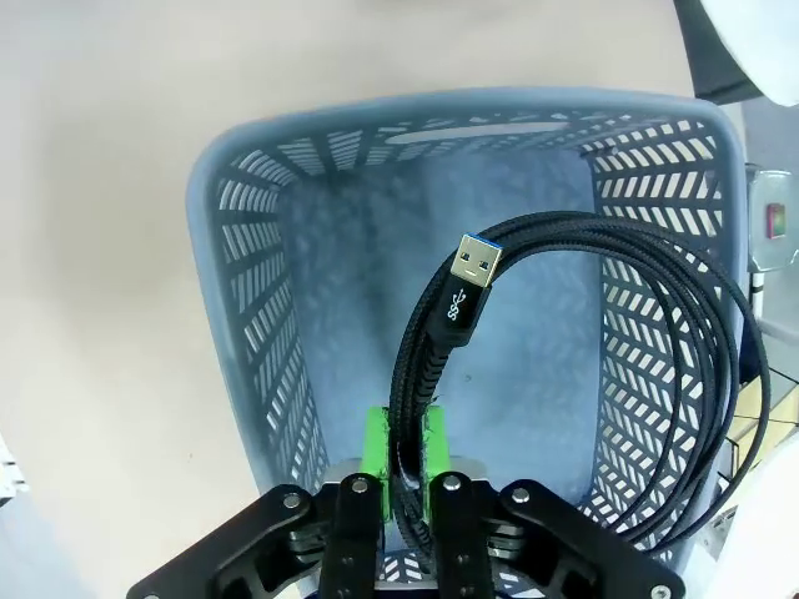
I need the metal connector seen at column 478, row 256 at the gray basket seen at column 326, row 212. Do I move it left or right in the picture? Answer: left
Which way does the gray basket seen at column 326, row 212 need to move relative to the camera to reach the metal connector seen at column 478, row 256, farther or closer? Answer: closer
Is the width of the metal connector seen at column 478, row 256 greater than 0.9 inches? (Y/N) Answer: N
